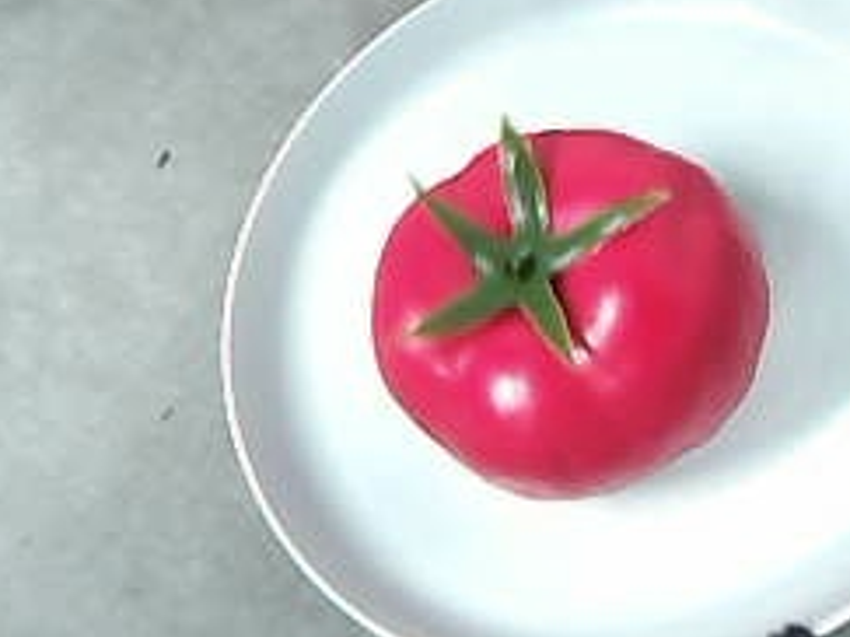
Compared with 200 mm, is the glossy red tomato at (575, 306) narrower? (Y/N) Y.
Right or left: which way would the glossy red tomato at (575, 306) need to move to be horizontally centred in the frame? Left.
